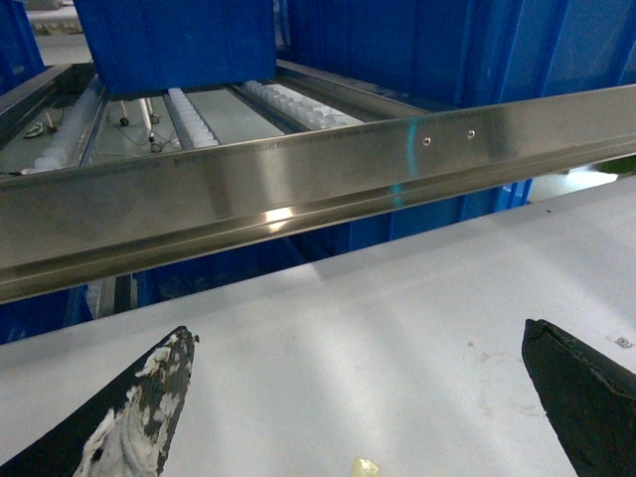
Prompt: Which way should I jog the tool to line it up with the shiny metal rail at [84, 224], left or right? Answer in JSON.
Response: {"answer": "left"}

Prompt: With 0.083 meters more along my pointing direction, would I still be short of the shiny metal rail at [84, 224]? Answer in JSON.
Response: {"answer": true}

